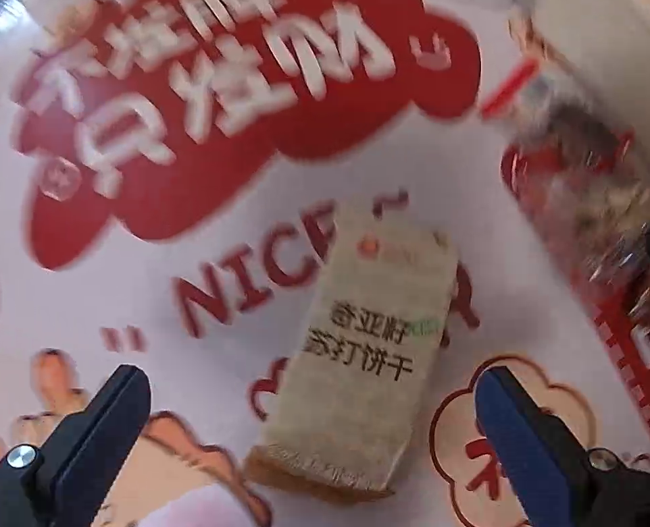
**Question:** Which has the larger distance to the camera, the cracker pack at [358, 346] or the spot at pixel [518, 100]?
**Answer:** the spot at pixel [518, 100]

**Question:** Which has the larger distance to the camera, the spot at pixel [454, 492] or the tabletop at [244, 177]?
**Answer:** the tabletop at [244, 177]

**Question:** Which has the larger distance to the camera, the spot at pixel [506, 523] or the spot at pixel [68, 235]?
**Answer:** the spot at pixel [68, 235]

